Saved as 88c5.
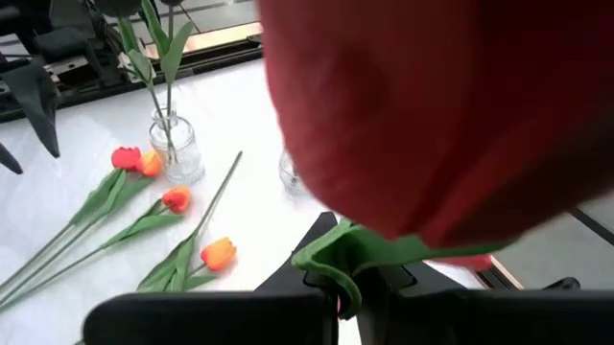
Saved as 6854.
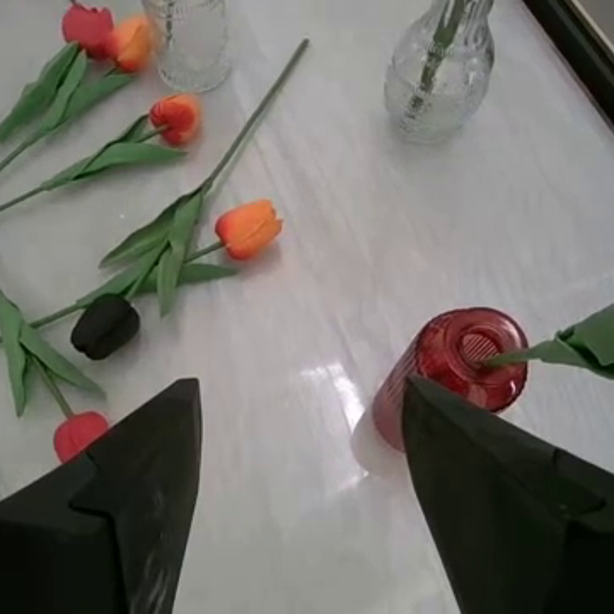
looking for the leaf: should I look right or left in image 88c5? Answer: left
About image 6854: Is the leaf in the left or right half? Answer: left
